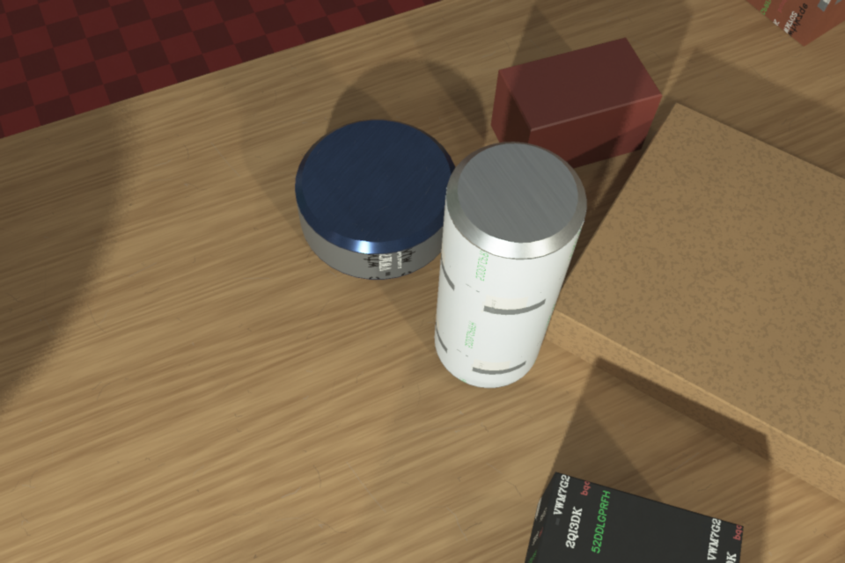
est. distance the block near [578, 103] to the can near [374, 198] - 12.0 cm.
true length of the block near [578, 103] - 9.3 cm.
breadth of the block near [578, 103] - 6.3 cm.
